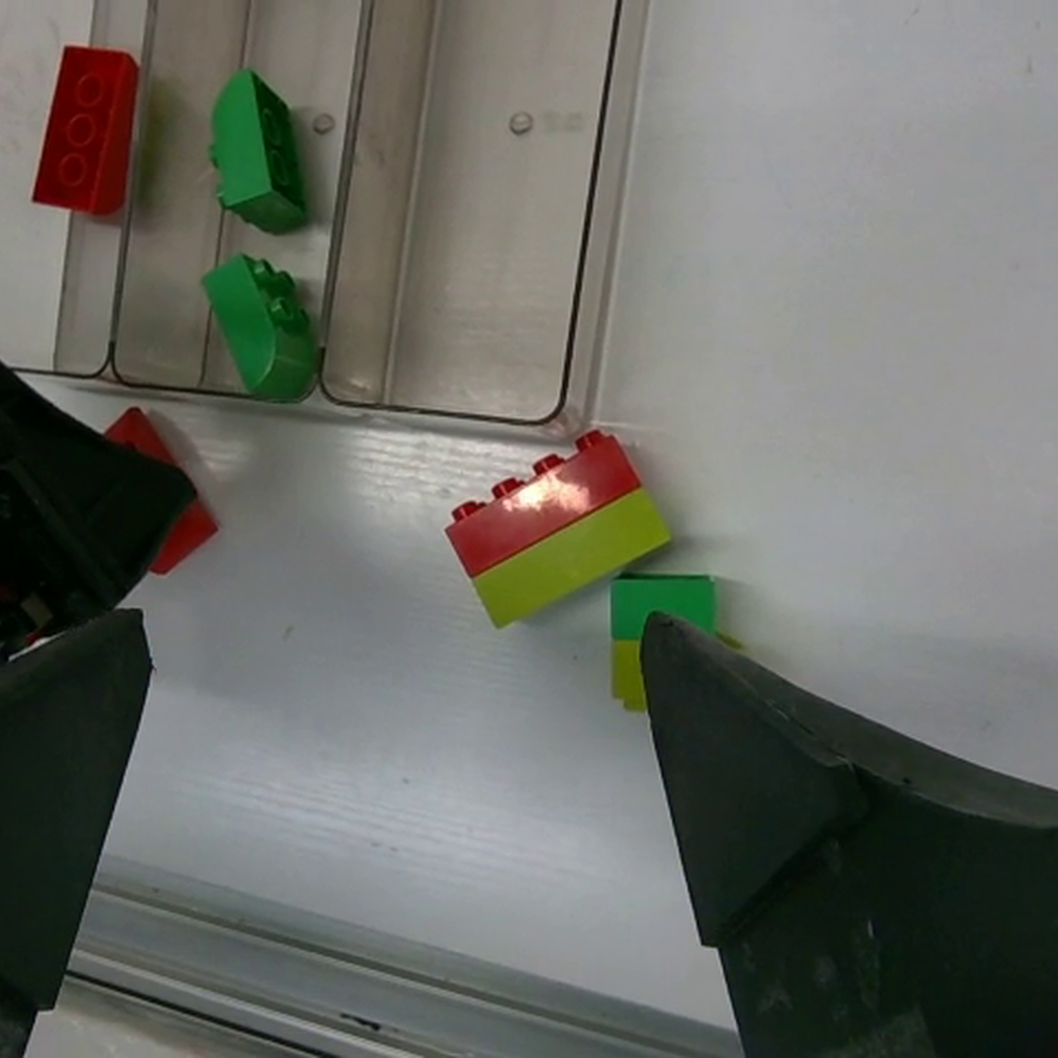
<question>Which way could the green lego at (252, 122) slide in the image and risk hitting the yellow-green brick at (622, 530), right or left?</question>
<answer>right</answer>
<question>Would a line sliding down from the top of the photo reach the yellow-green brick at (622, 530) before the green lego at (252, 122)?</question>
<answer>no</answer>
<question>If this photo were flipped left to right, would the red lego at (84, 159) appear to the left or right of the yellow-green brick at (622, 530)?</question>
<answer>right</answer>
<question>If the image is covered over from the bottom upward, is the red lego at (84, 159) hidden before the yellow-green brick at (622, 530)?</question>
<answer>no</answer>
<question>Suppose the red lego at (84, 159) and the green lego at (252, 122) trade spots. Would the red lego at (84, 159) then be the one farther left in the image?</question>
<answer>no</answer>
